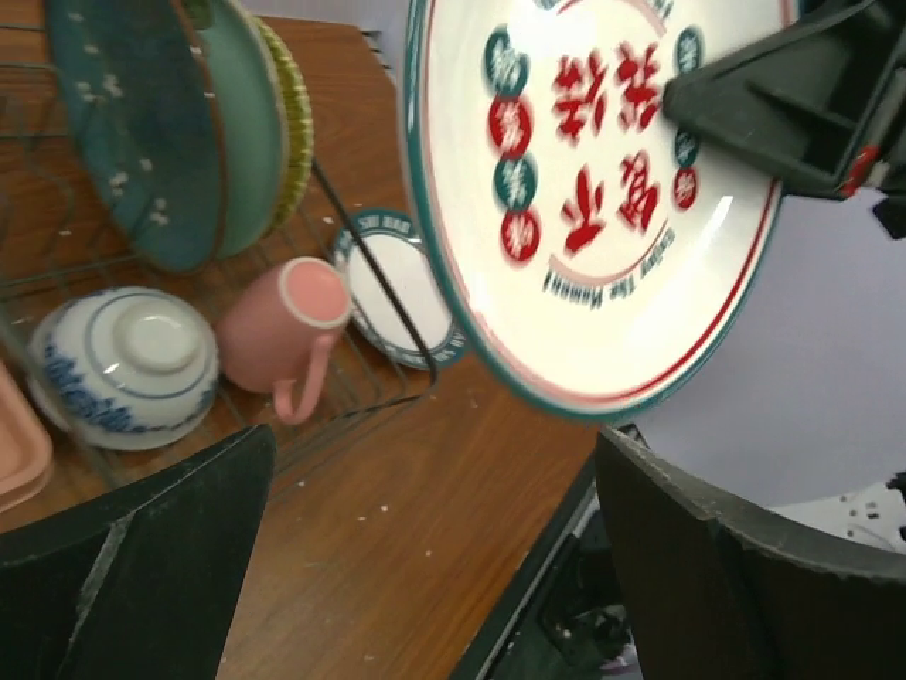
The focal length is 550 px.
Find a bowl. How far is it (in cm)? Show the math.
Pixel: (128, 354)
Edge pixels: (123, 288), (123, 449)
Size in pixels = 449 - 288 = 161 px
True size ≈ 10.5 cm
Distance from the camera = focal length · true size / size in pixels = 550 · 10.5 / 161 = 35.9 cm
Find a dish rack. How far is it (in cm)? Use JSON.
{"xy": [64, 251], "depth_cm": 40.9}
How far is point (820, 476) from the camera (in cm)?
76.3
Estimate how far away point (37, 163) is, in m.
0.42
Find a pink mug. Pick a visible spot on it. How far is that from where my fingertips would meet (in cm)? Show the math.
Where the fingertips would meet: at (431, 435), depth ≈ 14.8 cm
Pink mug: at (278, 336), depth ≈ 38.9 cm
Ahead = object depth - fingertip depth = 38.9 - 14.8 = 24.1 cm
Right of the fingertips ≈ -12.2 cm
Down from the fingertips ≈ -3.0 cm
Total distance = √(ahead² + right² + down²) = √(24.1² + (-12.2)² + (-3.0)²) = 27.2 cm
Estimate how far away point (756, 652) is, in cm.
6.8
